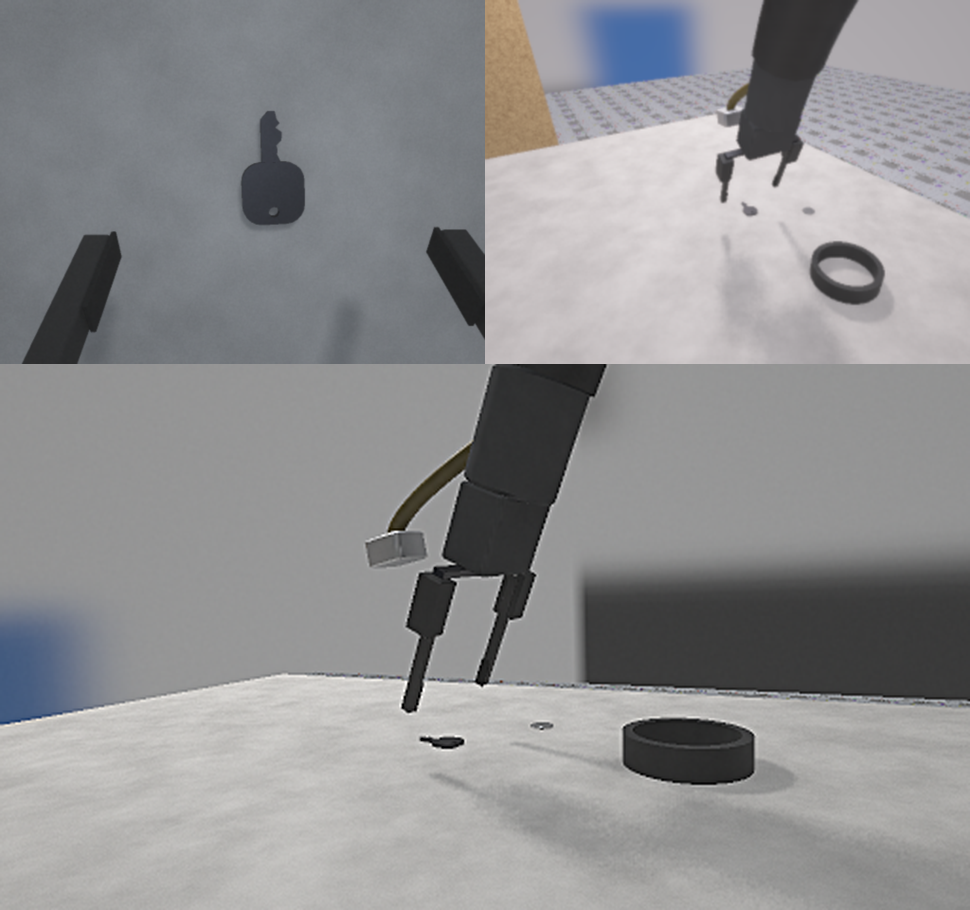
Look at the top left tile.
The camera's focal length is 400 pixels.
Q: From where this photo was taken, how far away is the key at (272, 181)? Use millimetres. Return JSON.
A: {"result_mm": 154}
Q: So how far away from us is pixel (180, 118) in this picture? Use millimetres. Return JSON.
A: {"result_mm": 152}
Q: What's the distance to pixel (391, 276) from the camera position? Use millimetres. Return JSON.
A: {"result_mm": 168}
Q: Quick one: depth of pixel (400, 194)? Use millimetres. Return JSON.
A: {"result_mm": 163}
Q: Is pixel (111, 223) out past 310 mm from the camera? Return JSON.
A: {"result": false}
